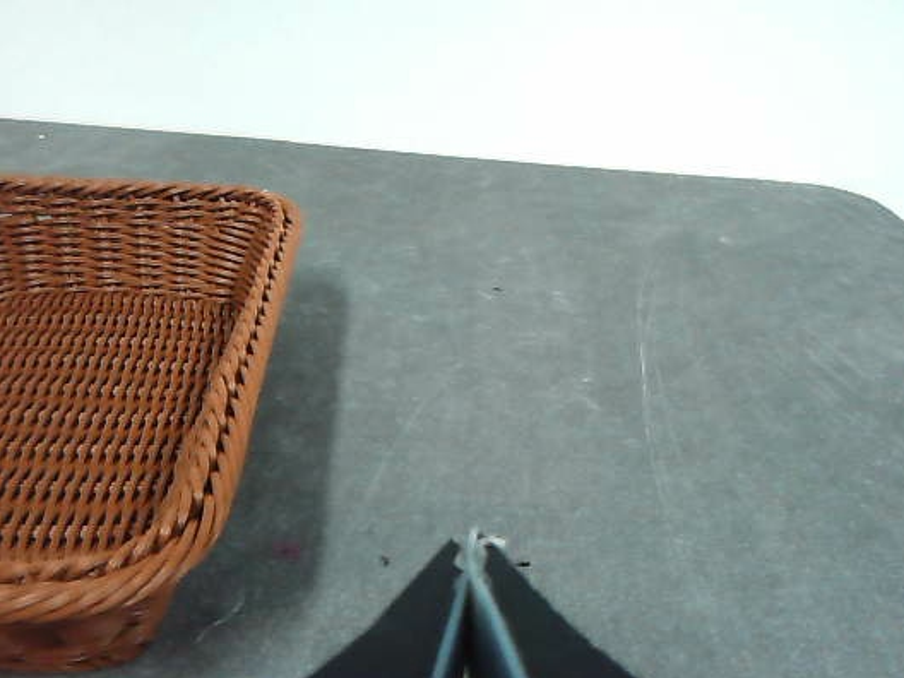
### My fingers vs the basket @ (72, 394): how far apart, left to right? (Unit: m) No need to be exact. Reply in plain English.
Just about 0.18 metres to the left.

### Distance the end effector must still advance to draw level with the basket @ (72, 394)? (Unit: m) No need to be exact. Reply in plain English.
Estimated 0.20 metres.

